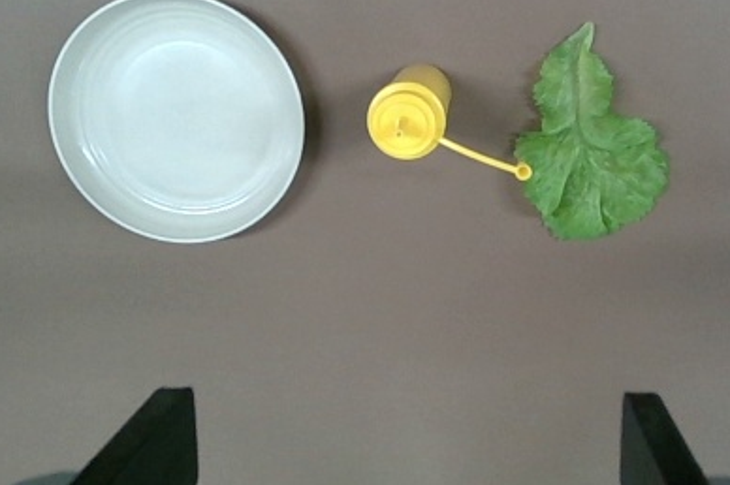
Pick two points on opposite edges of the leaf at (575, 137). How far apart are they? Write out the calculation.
Real span ≈ 13.6 cm
Edge pixels: (540, 79), (626, 222)
Span in pixels = √((626 - 540)² + (222 - 79)²) = 167 px
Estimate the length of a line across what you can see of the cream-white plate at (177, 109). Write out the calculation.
Real span ≈ 19.7 cm
Edge pixels: (49, 116), (303, 116)
Span in pixels = 303 - 49 = 254 px
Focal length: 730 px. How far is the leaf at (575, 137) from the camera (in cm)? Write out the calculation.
Depth = focal length · real span / span in pixels = 730 · 13.6 / 167 = 59.4 cm
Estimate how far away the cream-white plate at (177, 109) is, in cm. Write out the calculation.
Depth = focal length · real span / span in pixels = 730 · 19.7 / 254 = 56.6 cm
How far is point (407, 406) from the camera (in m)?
0.636
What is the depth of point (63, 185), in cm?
59.6
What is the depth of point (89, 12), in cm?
56.7
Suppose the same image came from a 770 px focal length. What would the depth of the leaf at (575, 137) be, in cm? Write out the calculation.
Depth = focal length · real span / span in pixels = 770 · 13.6 / 167 = 62.7 cm
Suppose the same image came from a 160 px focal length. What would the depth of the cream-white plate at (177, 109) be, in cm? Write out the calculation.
Depth = focal length · real span / span in pixels = 160 · 19.7 / 254 = 12.4 cm
